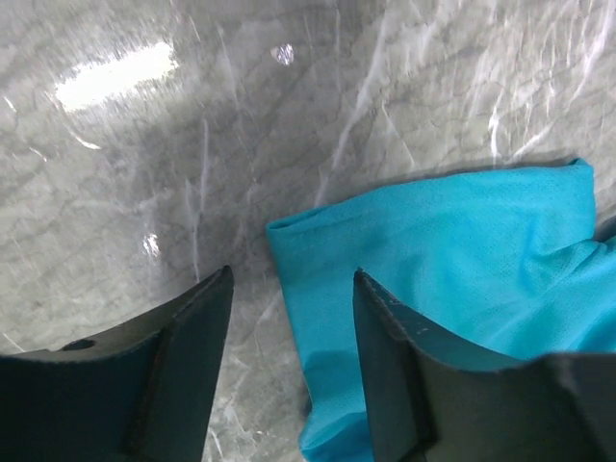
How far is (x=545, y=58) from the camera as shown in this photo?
14.1cm

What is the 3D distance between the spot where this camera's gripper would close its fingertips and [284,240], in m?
0.017

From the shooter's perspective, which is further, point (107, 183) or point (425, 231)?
point (425, 231)

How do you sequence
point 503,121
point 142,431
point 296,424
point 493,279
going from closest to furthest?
1. point 142,431
2. point 503,121
3. point 493,279
4. point 296,424

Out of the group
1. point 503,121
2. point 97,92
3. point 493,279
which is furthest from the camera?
point 493,279

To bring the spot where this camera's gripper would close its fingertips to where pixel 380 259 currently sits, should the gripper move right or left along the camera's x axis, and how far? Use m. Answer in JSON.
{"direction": "right", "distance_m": 0.037}

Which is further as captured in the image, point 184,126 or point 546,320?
point 546,320

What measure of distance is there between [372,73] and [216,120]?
0.184 feet

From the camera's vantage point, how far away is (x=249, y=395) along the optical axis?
0.183m

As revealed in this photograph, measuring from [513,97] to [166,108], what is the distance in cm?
12.9

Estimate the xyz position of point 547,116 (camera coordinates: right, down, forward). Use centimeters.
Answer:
(9.8, -4.7, 15.2)

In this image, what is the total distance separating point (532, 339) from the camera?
193 mm

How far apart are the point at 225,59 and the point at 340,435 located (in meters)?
0.178

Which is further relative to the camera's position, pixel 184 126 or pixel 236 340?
pixel 236 340

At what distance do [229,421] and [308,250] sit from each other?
0.339 ft

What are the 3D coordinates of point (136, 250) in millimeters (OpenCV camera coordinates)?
(-64, 6, 140)

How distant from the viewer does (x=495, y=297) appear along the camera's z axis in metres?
0.180

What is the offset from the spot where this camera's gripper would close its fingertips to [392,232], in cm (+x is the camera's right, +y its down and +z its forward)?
(4.1, -1.8, 0.6)

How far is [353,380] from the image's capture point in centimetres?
18.2

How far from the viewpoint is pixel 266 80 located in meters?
0.124

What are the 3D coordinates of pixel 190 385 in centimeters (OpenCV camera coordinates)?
(-3.0, 3.9, 9.5)

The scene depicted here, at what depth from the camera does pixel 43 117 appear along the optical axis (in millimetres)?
116

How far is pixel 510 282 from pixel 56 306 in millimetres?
195

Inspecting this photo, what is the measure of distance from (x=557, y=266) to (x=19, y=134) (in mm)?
220

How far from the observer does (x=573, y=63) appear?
0.144 meters

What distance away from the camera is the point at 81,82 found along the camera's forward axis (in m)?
0.114

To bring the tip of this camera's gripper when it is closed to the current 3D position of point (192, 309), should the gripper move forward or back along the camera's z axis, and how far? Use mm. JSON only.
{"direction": "back", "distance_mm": 51}
